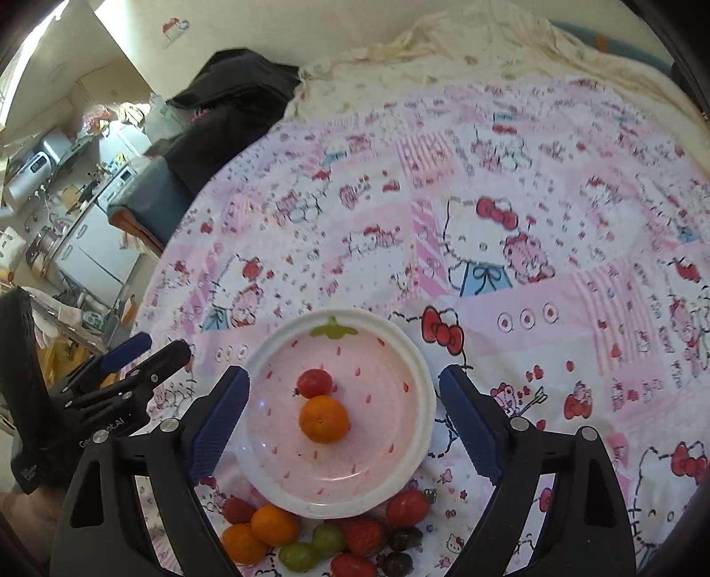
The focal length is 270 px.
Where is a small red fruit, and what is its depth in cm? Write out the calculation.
Location: (314, 384)
Opposite edges: (296, 387), (332, 378)
Apparent span = √((332 − 296)² + (387 − 378)²) = 37 px
Physical span ≈ 3.4 cm
Depth = focal length × physical span / apparent span = 270 × 3.4 / 37 = 24.8 cm
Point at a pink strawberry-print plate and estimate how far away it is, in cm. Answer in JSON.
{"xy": [284, 484], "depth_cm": 20.1}
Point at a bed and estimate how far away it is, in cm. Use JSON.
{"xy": [554, 187], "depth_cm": 24.3}
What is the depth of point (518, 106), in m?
0.367
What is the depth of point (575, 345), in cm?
16.1
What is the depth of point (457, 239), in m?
0.269
